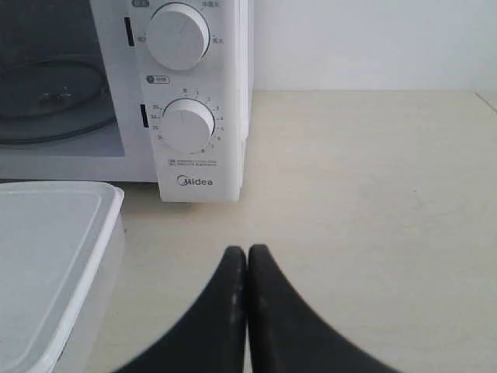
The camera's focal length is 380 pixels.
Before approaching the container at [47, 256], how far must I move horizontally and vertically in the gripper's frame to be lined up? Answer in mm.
left 144 millimeters; down 87 millimeters
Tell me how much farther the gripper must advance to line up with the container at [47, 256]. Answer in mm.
about 144 millimeters
